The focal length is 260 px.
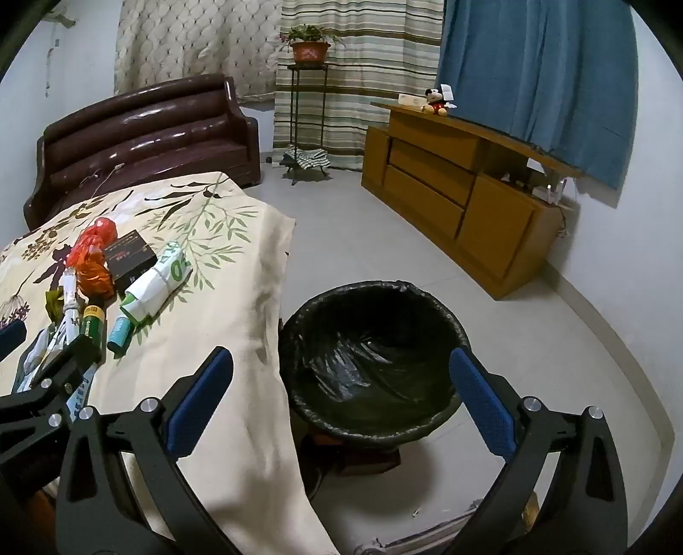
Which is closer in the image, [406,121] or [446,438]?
[446,438]

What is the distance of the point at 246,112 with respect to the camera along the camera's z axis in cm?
202.3

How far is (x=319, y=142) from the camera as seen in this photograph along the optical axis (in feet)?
6.71

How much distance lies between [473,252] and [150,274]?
127.6 centimetres

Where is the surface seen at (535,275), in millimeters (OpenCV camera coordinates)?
(1125, -4, 1236)

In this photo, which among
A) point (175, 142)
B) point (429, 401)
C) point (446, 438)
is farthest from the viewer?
point (175, 142)

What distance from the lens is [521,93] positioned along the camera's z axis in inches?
38.69

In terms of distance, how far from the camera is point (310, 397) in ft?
0.97

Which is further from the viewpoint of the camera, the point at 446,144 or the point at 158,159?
the point at 158,159

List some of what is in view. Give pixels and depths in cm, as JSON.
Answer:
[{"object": "black bag", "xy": [371, 354], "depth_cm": 42.8}]

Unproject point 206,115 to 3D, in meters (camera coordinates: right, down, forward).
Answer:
(-1.181, -1.391, 1.758)

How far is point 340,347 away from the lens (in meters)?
0.41

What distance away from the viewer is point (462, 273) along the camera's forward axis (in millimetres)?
1248

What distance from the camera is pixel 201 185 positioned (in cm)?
45.1

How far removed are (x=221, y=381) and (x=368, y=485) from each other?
0.67 m

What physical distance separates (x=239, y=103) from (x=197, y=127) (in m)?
0.52

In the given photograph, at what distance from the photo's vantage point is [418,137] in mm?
1243

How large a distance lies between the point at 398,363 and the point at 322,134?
82.27 inches
